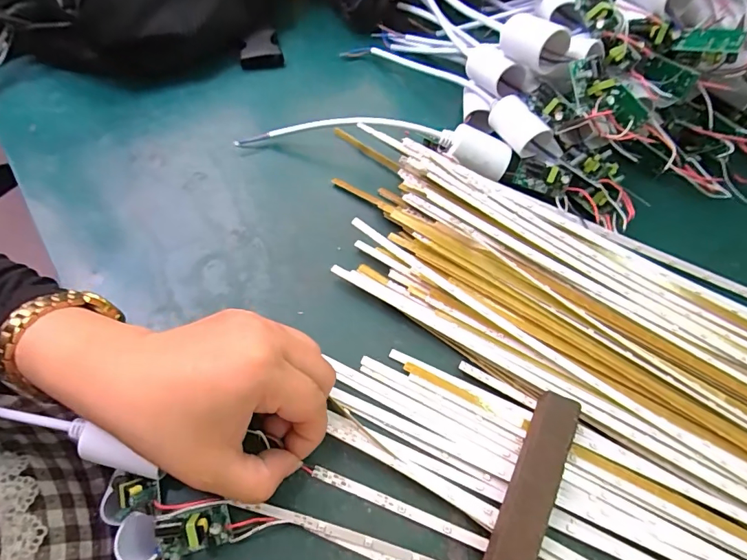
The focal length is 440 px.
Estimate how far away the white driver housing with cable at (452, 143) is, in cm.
34.3
